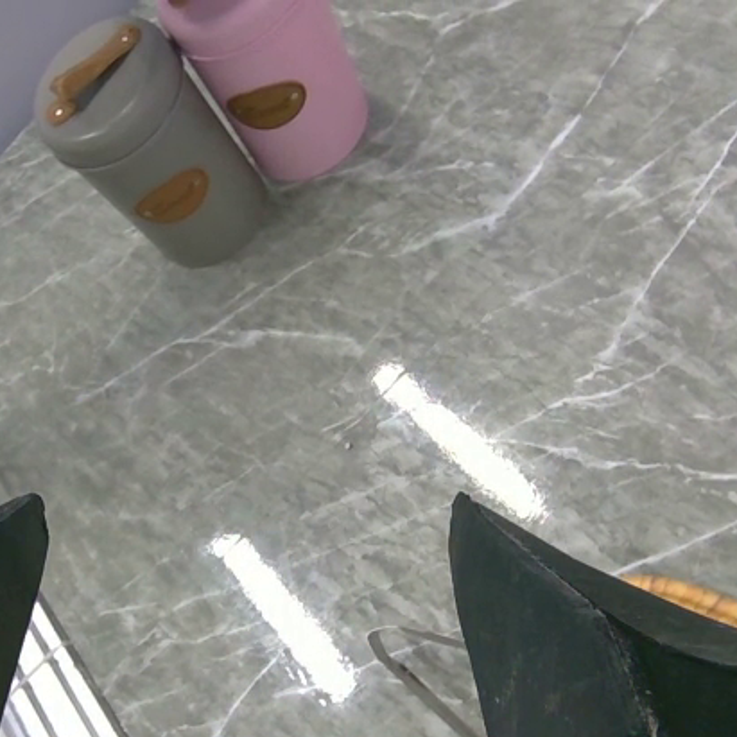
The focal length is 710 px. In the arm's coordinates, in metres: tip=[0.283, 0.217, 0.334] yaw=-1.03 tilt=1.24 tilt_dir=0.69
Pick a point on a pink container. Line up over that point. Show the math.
Pink container: pixel (273, 61)
Spot straight below the gripper: (471, 617)
Gap right in the picture: about -0.077 m
Gap up in the picture: about 0.346 m
Picture right, in the arm's axes = (cos(yaw), sin(yaw)) = (cos(-1.03), sin(-1.03)) = (0.515, -0.857)
Picture up, in the arm's axes = (-sin(yaw), cos(yaw)) = (0.857, 0.515)
Move = gap right * picture right + gap up * picture up = -0.077 * (0.515, -0.857) + 0.346 * (0.857, 0.515) = (0.257, 0.244) m
Goal = tip + move = (0.283, 0.217) + (0.257, 0.244) = (0.540, 0.461) m
Distance to move = sqrt(0.257^2 + 0.244^2) = 0.354 m
Lined up before the move (within 0.02 m)? 0.354 >= 0.02, so no
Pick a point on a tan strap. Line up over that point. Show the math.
Tan strap: pixel (85, 72)
Spot straight below the gripper: (471, 617)
Gap right in the picture: about -0.185 m
Gap up in the picture: about 0.331 m
Picture right, in the arm's axes = (cos(yaw), sin(yaw)) = (cos(-1.03), sin(-1.03)) = (0.515, -0.857)
Picture up, in the arm's axes = (-sin(yaw), cos(yaw)) = (0.857, 0.515)
Move = gap right * picture right + gap up * picture up = -0.185 * (0.515, -0.857) + 0.331 * (0.857, 0.515) = (0.188, 0.329) m
Goal = tip + move = (0.283, 0.217) + (0.188, 0.329) = (0.471, 0.546) m
Distance to move = sqrt(0.188^2 + 0.329^2) = 0.379 m
Lined up before the move (within 0.02 m)? 0.379 >= 0.02, so no
